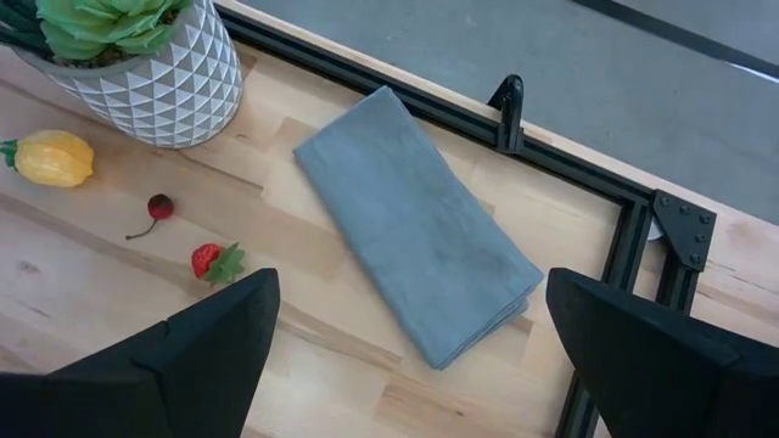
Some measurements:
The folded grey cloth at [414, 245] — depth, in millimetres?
363 millimetres
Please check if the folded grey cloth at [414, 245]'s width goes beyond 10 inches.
no
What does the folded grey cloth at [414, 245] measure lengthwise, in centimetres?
23.8 centimetres
